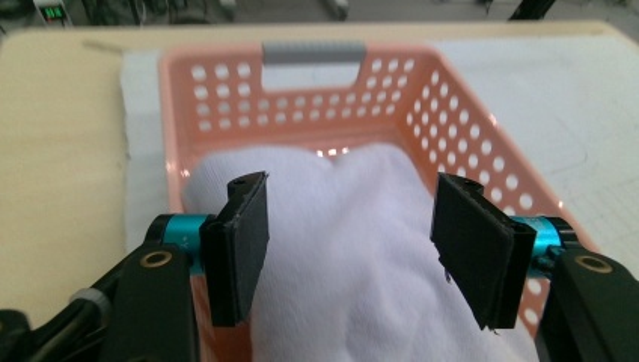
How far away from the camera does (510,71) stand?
43.9 cm

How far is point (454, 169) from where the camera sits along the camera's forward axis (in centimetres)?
25.5

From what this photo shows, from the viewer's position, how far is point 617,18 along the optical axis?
2422 mm

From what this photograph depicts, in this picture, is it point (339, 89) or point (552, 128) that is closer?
point (339, 89)

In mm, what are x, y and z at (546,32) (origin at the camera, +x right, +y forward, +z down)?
(401, 569, -259)

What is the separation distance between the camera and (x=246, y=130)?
265mm

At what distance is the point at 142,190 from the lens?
0.247 metres

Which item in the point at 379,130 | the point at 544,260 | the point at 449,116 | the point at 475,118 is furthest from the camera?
the point at 379,130

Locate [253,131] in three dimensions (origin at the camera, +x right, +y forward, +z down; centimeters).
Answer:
(-5.3, 26.9, -3.9)

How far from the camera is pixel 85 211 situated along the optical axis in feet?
0.767

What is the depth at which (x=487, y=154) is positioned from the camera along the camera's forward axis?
22.6 centimetres

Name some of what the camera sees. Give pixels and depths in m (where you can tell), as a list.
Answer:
- towel [354,227]
- grey handle [314,52]: 0.235 m

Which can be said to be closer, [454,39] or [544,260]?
[544,260]

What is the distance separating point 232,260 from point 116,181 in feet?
0.752

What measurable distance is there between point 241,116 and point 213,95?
0.029 m

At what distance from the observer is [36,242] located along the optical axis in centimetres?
21.7

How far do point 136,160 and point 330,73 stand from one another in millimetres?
213

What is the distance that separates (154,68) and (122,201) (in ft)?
0.499
